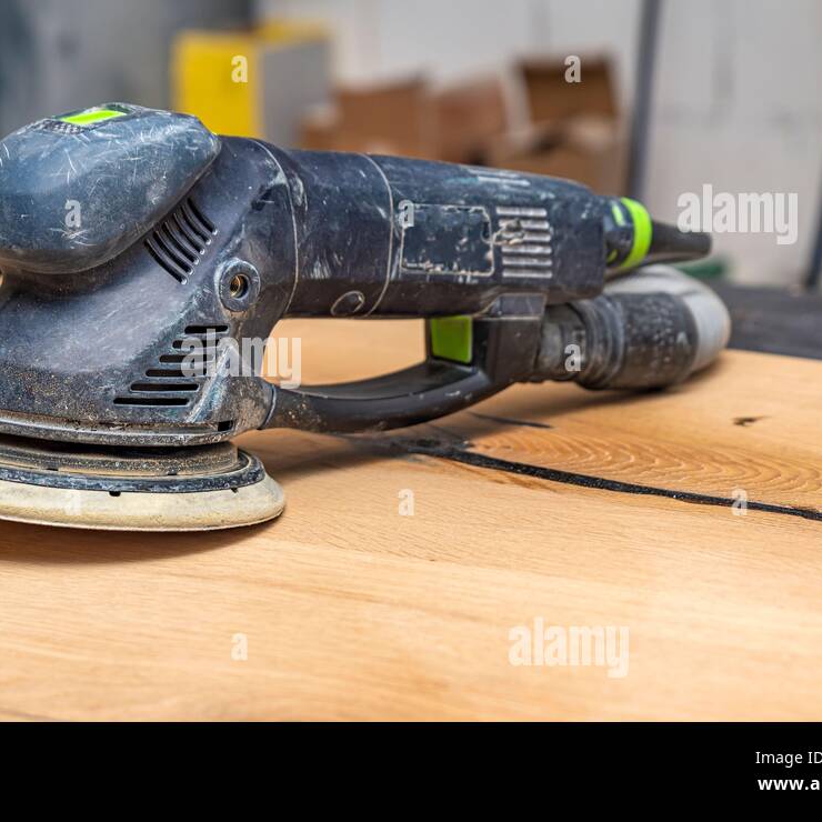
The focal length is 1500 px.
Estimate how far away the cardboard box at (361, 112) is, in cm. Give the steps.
Endpoints: (302, 124), (436, 136)
Real size ≈ 19.8 cm
Size in pixels = sqrt((436 - 302)^2 + (136 - 124)^2) = 135 px
Distance from the camera = focal length * real size / size in pixels = 1500 * 19.8 / 135 = 220.0 cm
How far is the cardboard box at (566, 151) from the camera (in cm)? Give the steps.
Endpoints: (491, 149), (624, 183)
Real size ≈ 20.2 cm
Size in pixels = sqrt((624 - 491)^2 + (183 - 149)^2) = 137 px
Distance from the camera = focal length * real size / size in pixels = 1500 * 20.2 / 137 = 221.2 cm
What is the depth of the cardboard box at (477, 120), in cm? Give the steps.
Endpoints: (473, 79), (473, 163)
Real size ≈ 12.9 cm
Size in pixels = 163 - 79 = 84 px
Distance from the camera = focal length * real size / size in pixels = 1500 * 12.9 / 84 = 230.4 cm
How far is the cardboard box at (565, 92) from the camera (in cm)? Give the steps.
Endpoints: (522, 89), (618, 84)
Real size ≈ 14.6 cm
Size in pixels = sqrt((618 - 522)^2 + (89 - 84)^2) = 96 px
Distance from the camera = focal length * real size / size in pixels = 1500 * 14.6 / 96 = 228.1 cm
